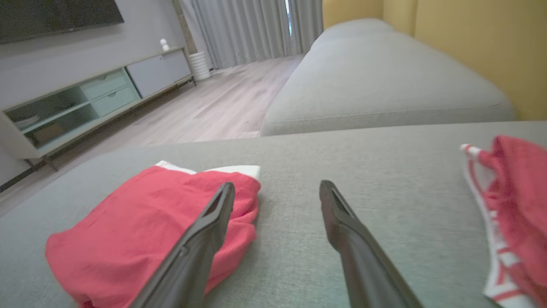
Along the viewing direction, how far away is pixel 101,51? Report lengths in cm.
Approximately 202.3 cm.
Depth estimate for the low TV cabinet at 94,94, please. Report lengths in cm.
Depth: 170.1 cm.
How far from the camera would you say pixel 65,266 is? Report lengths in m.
It's 0.146 m away.
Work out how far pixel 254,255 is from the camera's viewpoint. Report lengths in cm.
The depth is 17.5 cm.
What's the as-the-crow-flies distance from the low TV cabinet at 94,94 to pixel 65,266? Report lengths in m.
Approximately 2.176 m.
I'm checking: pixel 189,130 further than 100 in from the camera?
no
